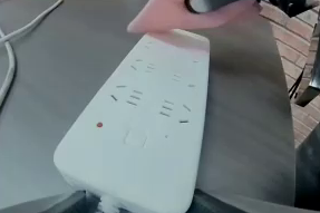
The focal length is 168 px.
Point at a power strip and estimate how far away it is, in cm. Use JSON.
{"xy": [140, 112], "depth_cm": 12.1}
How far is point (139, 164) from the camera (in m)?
0.096
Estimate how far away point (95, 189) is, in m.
0.088
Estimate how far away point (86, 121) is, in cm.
11.1
